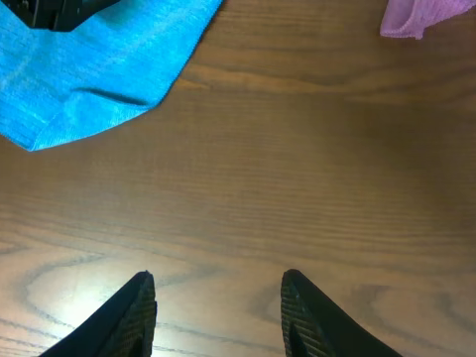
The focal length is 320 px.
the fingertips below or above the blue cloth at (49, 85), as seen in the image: below
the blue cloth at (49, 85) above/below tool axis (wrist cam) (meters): 0.019 up
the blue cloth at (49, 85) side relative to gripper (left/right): left
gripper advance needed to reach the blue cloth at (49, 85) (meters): 0.271
